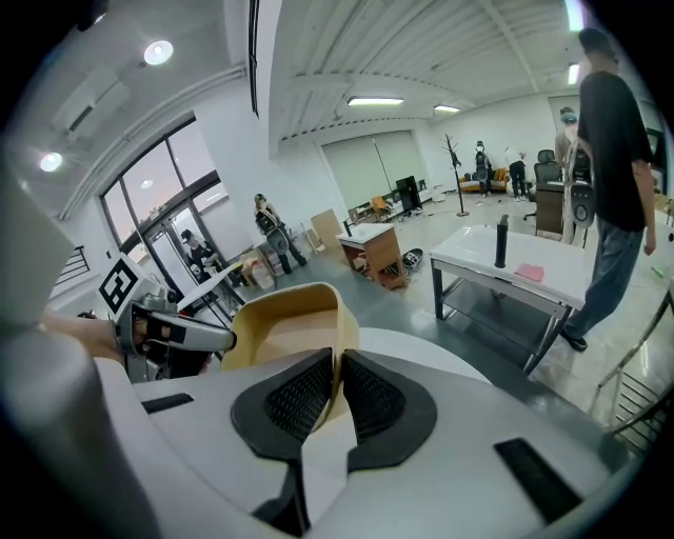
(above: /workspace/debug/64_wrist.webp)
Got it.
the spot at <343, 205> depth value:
12.9 ft
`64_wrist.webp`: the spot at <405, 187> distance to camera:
13.4 ft
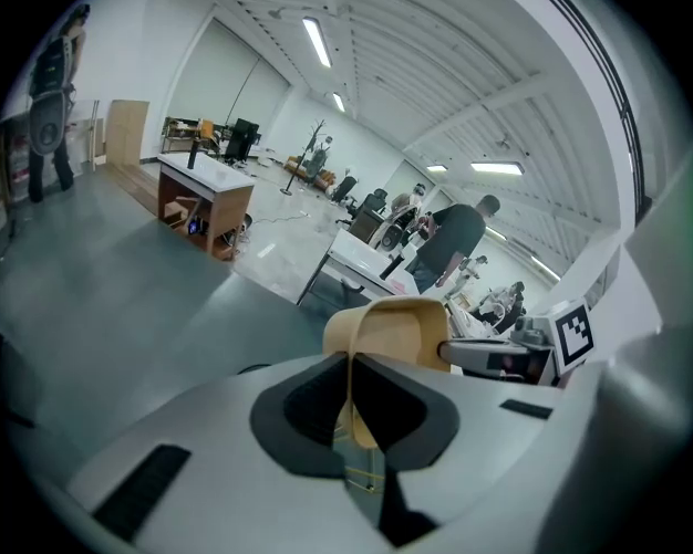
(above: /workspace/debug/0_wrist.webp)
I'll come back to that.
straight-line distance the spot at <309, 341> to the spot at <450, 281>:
12.9 ft
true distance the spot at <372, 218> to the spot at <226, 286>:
8.7 ft
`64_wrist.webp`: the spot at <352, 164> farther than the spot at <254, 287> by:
2.3 ft
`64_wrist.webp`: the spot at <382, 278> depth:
6.1 ft
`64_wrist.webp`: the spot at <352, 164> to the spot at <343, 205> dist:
3.9 ft
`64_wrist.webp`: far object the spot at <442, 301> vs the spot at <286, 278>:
the spot at <286, 278>
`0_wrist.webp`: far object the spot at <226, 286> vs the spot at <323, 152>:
the spot at <323, 152>
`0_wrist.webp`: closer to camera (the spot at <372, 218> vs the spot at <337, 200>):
the spot at <372, 218>
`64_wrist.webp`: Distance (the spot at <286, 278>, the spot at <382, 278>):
5.7 ft
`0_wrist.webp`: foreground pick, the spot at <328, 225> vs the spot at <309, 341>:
the spot at <309, 341>
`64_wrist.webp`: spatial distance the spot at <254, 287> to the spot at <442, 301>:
10.5 ft
